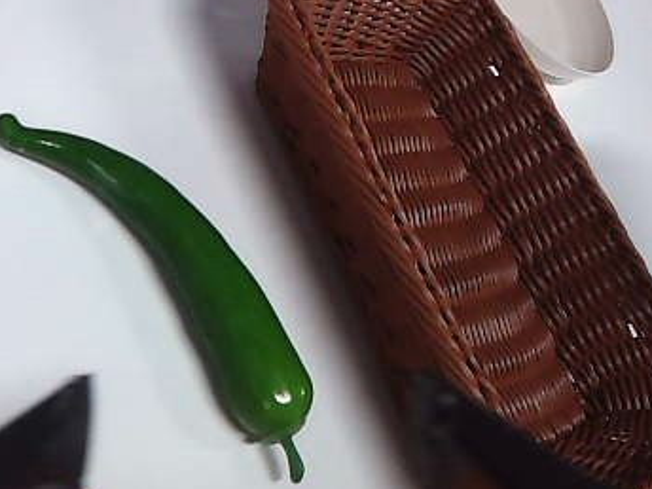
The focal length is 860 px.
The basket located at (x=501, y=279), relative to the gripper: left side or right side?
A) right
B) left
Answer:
A)
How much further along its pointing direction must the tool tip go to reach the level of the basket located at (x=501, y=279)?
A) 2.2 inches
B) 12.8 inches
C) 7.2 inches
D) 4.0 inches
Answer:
B)
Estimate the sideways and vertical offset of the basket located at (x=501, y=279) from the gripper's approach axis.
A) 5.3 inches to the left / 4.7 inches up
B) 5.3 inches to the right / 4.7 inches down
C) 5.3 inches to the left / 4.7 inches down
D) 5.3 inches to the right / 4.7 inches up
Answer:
B)
